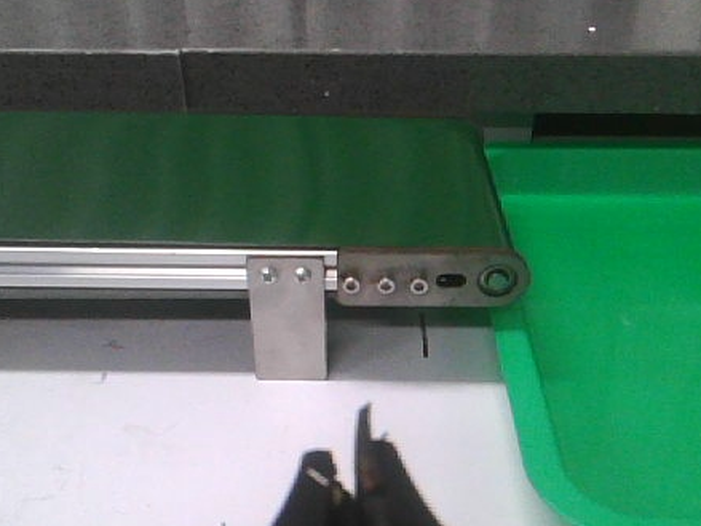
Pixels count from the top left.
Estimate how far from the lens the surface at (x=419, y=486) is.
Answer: 314 mm
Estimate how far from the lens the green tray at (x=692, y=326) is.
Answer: 405 mm
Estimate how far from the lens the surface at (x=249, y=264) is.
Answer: 334 mm
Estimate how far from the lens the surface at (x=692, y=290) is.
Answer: 435 mm
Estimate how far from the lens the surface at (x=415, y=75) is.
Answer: 494 mm
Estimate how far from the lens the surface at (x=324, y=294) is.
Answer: 343 mm
